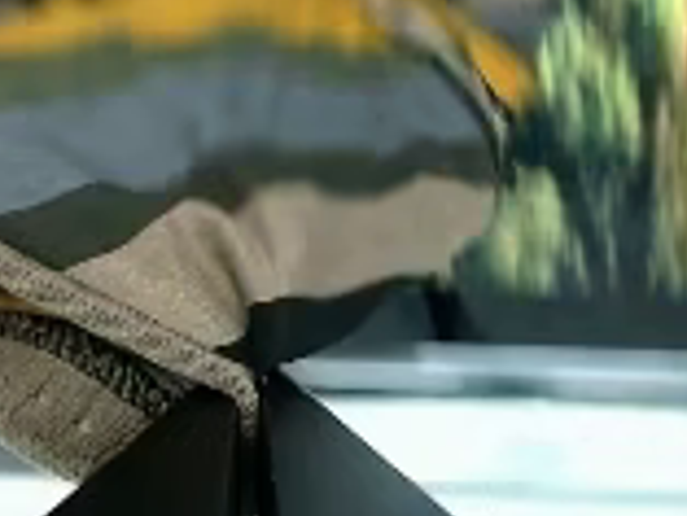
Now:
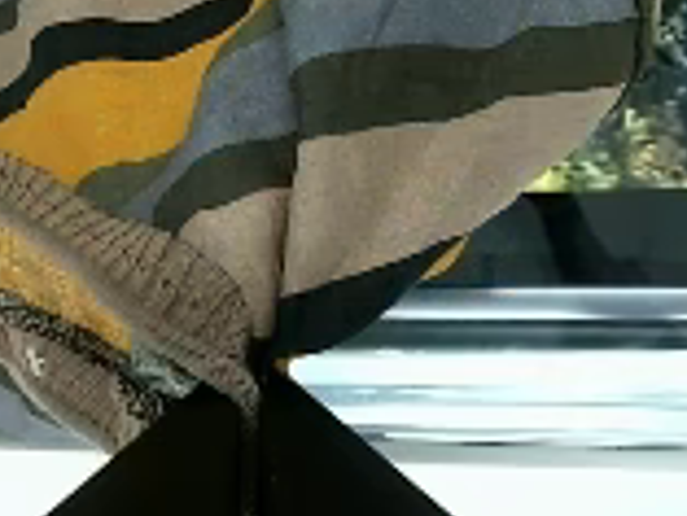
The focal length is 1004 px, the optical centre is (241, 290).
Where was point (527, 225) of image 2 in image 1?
[405, 305]
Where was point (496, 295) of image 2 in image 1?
[381, 360]
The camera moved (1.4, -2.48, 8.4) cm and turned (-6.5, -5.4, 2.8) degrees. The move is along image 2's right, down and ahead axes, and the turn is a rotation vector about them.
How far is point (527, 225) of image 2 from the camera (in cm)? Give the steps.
Same point in image 1: (405, 305)
Lens distortion: small
Corrected for the turn = (405, 305) rotated by (6.5, 5.4, -2.8) degrees = (503, 179)
Shift in y = 179 − 225 = -46 px
Pixels from centre = 179 − 290 = -111 px
Depth = (focal length × move down − pixels from centre × move ahead) ÷ shift = (1004 × (-2.48) − (-111) × 8.4) ÷ (-46) = (-2489.92 − (-932.4)) ÷ (-46) = -1557.52 ÷ (-46) = 33.9 cm
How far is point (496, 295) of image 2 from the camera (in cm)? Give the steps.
Same point in image 1: (381, 360)
Lens distortion: small
Corrected for the turn = (381, 360) rotated by (6.5, 5.4, -2.8) degrees = (479, 237)
Shift in y = 237 − 295 = -58 px
Pixels from centre = 237 − 290 = -53 px
Depth = (focal length × move down − pixels from centre × move ahead) ÷ shift = (1004 × (-2.48) − (-53) × 8.4) ÷ (-58) = (-2489.92 − (-445.2)) ÷ (-58) = -2044.72 ÷ (-58) = 35.3 cm
